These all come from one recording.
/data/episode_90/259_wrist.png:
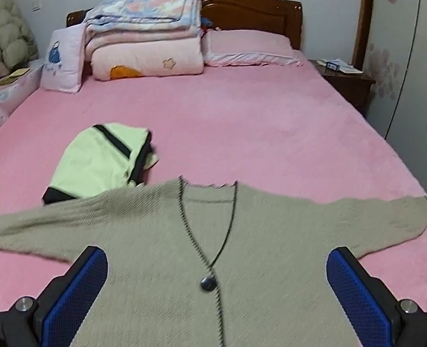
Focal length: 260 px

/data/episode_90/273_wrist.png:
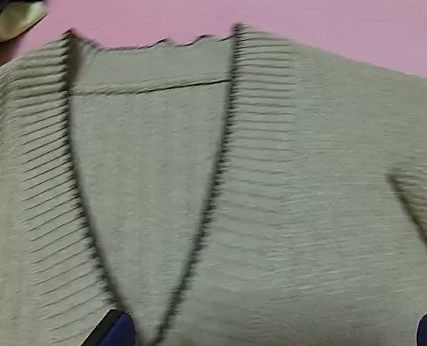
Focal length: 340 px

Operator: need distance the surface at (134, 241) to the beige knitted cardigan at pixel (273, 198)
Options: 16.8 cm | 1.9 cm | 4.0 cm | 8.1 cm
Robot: 8.1 cm
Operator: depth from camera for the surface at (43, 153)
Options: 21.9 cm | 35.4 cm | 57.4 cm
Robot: 21.9 cm
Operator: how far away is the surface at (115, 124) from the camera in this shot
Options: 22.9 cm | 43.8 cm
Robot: 22.9 cm
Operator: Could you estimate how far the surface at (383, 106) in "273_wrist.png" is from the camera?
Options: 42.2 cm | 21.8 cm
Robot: 21.8 cm
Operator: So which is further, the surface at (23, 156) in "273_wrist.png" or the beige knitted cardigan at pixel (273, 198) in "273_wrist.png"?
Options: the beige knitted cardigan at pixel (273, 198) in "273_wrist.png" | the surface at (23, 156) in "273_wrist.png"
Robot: the surface at (23, 156) in "273_wrist.png"
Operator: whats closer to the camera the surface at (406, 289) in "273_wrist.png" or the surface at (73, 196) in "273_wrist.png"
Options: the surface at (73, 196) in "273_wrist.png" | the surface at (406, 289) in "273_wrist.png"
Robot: the surface at (406, 289) in "273_wrist.png"
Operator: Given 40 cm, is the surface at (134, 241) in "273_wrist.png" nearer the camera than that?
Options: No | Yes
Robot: Yes
